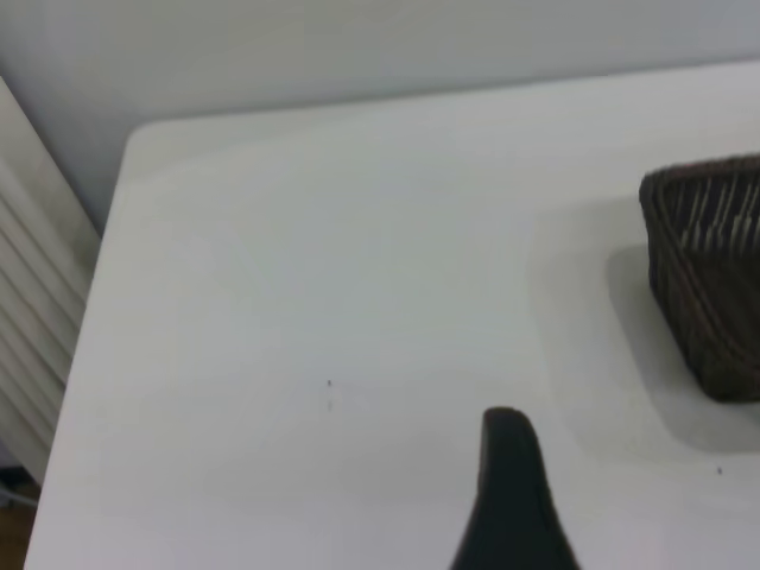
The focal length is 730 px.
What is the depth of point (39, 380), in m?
0.914
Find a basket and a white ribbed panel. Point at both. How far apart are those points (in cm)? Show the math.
Basket: at (714, 273), depth ≈ 60.5 cm
White ribbed panel: at (30, 309), depth ≈ 88.1 cm
Offset across the image ≈ 69.9 cm
Depth offset = 88.1 - 60.5 = 27.6 cm
Straight-line distance = √(offset across the image² + depth offset²) = √(69.9² + 27.6²) = 75.2 cm
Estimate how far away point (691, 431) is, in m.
0.531
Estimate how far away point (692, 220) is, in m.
0.610
